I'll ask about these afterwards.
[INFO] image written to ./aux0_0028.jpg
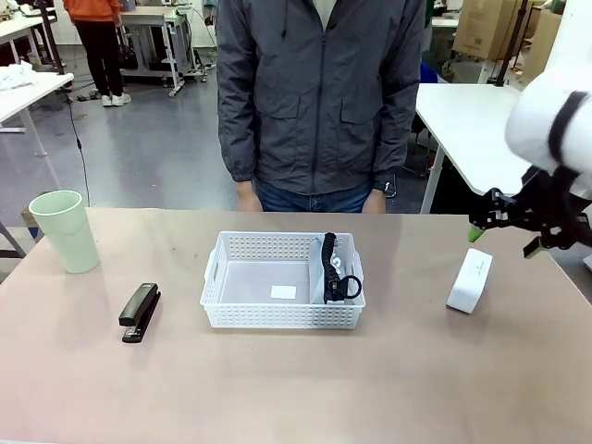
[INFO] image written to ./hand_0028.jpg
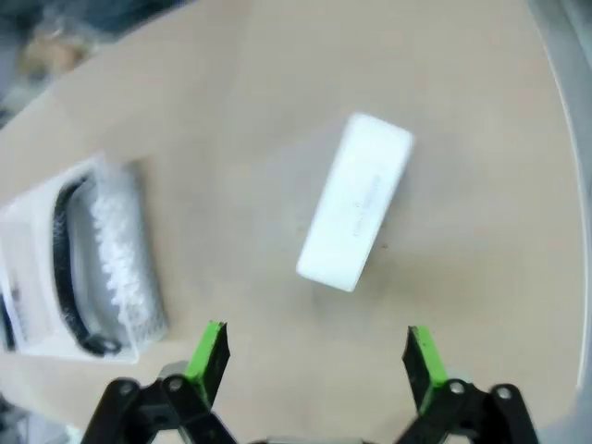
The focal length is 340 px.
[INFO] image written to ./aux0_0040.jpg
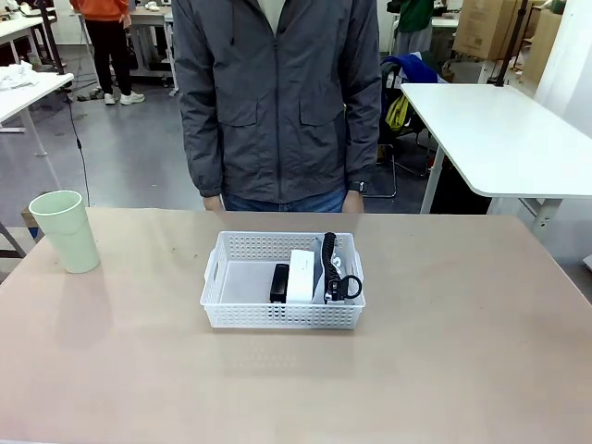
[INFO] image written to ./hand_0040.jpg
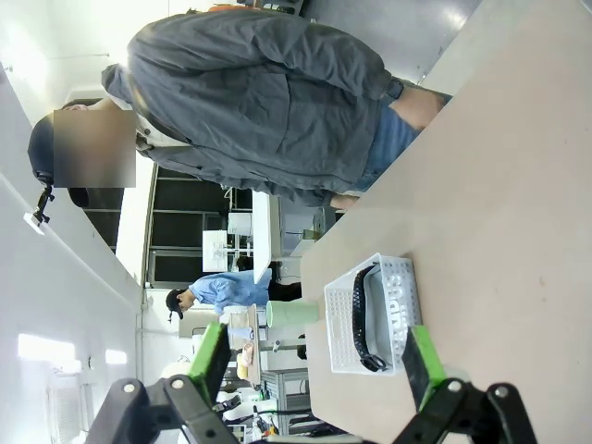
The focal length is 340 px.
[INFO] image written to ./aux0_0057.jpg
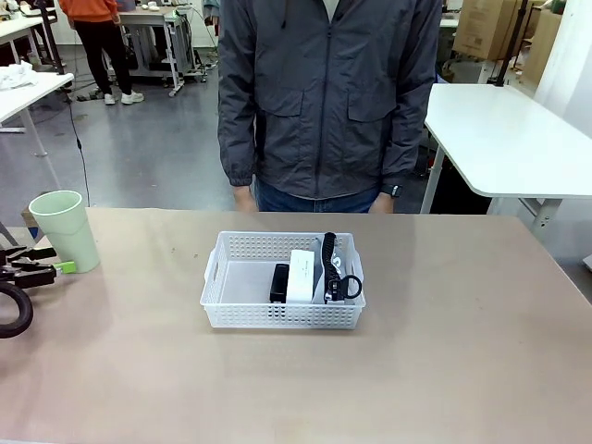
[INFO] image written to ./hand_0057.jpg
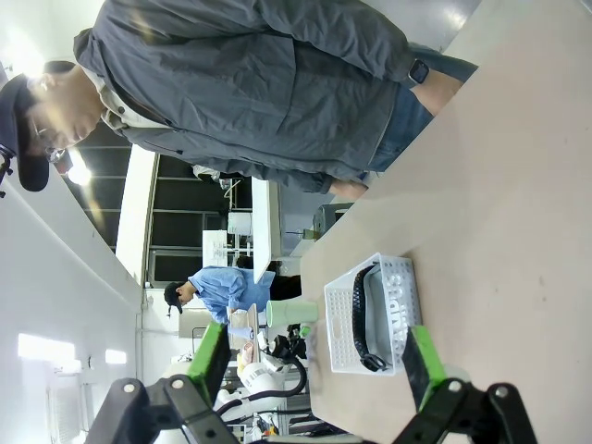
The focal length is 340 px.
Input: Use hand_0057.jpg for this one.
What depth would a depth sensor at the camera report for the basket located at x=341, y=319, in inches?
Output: 31.1 in
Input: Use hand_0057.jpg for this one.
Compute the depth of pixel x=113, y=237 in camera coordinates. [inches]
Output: 184.8 in
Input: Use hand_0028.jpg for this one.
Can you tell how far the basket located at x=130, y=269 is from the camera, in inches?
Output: 12.8 in
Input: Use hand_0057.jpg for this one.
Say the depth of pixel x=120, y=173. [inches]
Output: 193.1 in
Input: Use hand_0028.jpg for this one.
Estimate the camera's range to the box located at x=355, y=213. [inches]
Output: 9.3 in
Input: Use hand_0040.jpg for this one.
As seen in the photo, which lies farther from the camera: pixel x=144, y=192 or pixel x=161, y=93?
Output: Pixel x=144, y=192
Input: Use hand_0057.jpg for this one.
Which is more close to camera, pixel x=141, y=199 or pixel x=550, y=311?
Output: Pixel x=550, y=311
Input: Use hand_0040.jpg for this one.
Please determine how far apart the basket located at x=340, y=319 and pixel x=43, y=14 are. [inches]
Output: 175.4 in
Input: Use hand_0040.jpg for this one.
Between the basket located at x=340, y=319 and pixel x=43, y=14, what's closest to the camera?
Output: The basket located at x=340, y=319
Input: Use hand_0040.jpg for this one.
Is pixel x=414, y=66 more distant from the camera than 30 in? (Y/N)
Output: Y
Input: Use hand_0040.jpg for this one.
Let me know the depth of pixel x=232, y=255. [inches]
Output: 176.1 in
